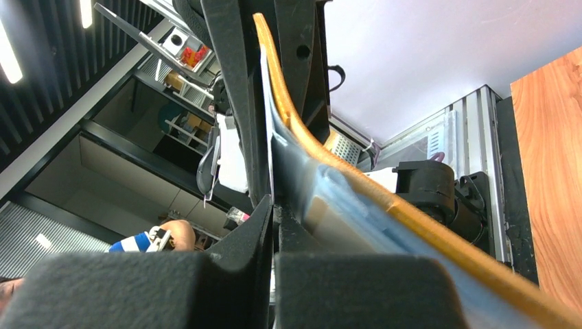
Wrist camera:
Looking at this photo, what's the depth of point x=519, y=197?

approx. 0.42 metres

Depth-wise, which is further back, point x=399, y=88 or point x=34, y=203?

point x=34, y=203

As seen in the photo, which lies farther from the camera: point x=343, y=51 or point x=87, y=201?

point x=87, y=201

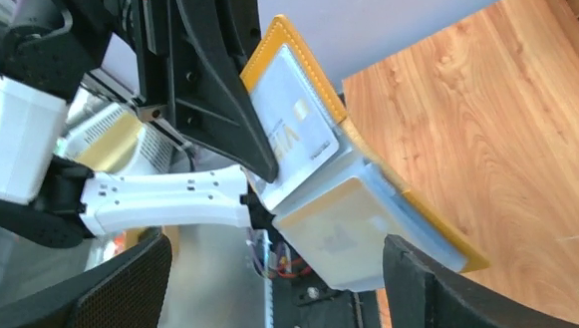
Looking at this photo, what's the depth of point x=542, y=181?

approx. 0.46 metres

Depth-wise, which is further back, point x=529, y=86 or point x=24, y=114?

point x=529, y=86

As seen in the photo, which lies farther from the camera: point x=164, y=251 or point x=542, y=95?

point x=542, y=95

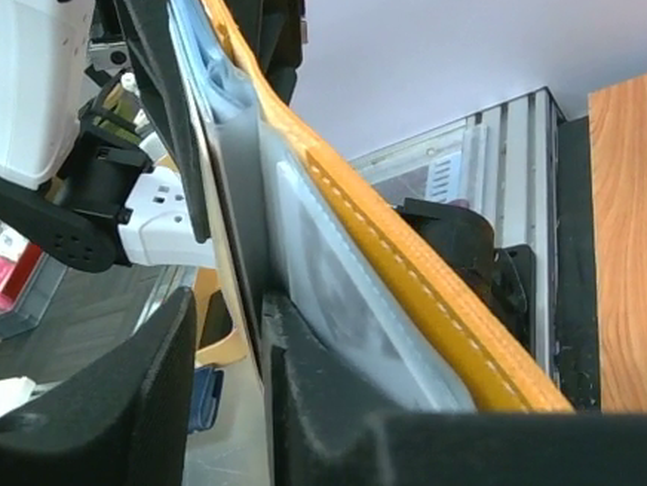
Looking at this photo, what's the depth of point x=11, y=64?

approx. 0.34 metres

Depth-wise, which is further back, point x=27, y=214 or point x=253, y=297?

point x=27, y=214

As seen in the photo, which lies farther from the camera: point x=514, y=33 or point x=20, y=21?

point x=514, y=33

